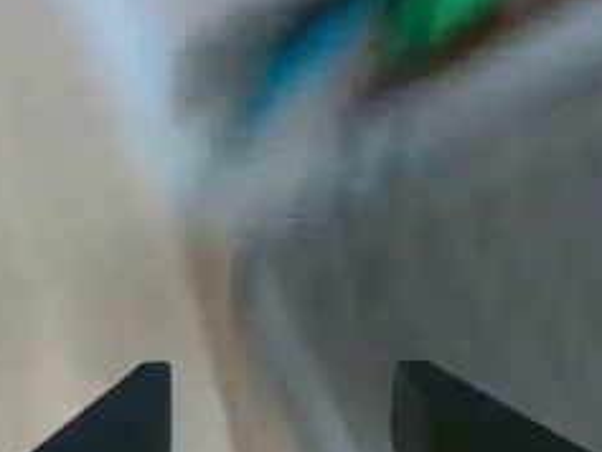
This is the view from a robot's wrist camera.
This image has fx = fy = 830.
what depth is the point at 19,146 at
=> 224mm
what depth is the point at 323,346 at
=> 232mm
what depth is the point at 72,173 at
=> 225mm
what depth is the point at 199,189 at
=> 229mm
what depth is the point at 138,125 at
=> 227mm
